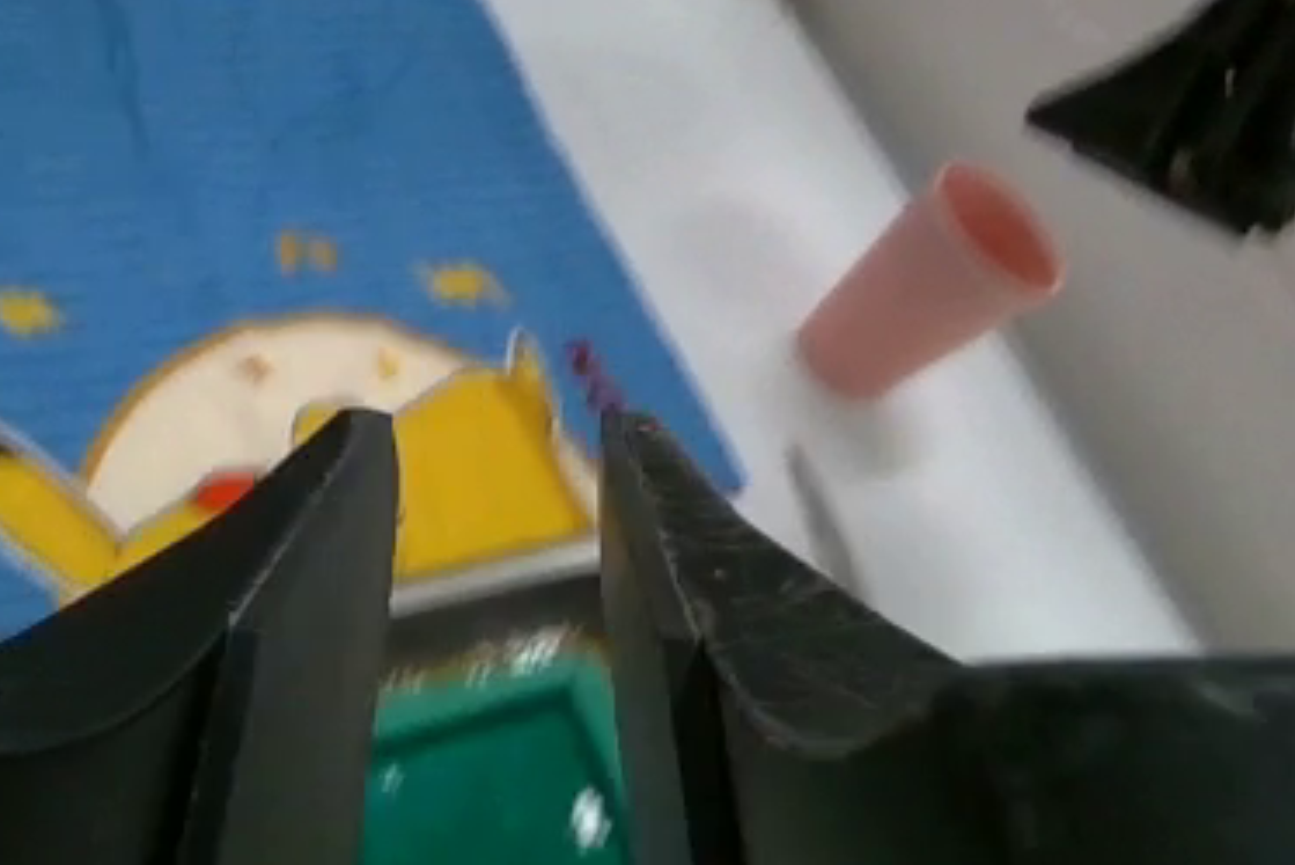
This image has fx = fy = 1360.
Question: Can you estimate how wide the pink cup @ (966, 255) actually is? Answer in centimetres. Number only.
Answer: 7.2

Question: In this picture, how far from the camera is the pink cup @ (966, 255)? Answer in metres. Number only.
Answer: 0.675

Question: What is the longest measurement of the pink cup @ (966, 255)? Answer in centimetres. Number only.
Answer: 14.0

